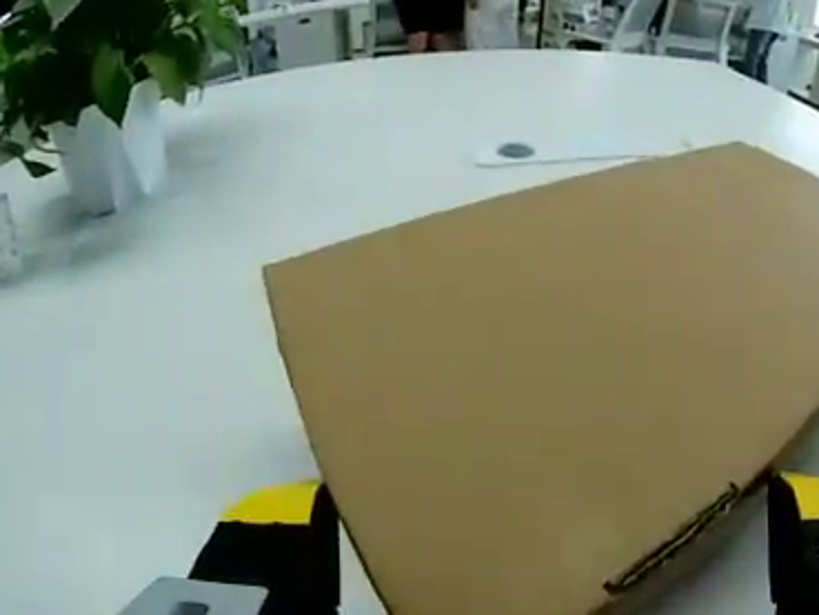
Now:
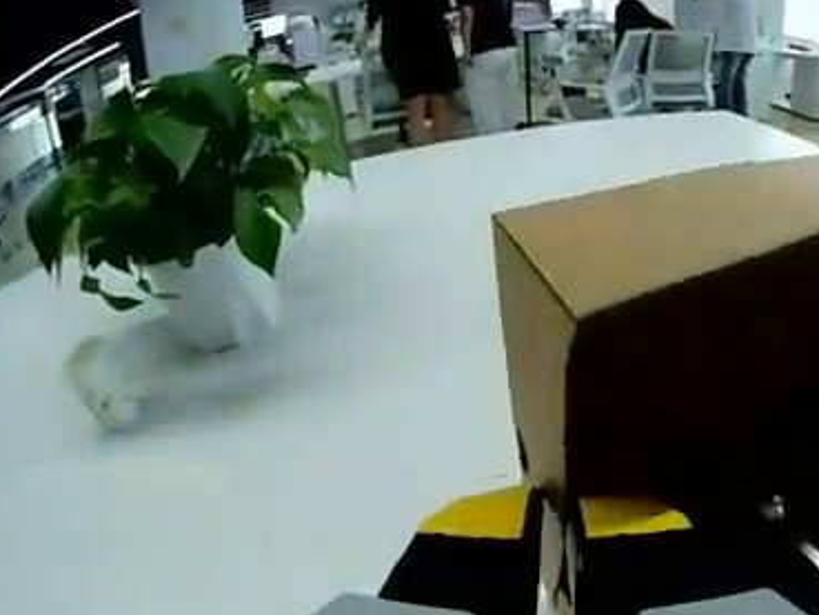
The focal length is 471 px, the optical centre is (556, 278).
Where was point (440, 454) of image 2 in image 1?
[202, 314]
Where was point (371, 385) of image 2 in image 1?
[190, 247]
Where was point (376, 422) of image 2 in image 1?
[173, 280]
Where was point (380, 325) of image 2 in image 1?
[230, 197]
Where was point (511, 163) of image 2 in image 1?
[449, 73]
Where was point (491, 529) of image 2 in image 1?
on the gripper
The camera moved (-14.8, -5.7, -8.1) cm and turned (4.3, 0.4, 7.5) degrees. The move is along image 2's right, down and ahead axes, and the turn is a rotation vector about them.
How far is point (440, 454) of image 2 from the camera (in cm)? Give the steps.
Same point in image 1: (202, 314)
Lens distortion: too large to triangulate
Depth ~ 32.7 cm
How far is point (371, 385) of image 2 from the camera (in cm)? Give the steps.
Same point in image 1: (190, 247)
Lens distortion: too large to triangulate
Depth ~ 38.7 cm
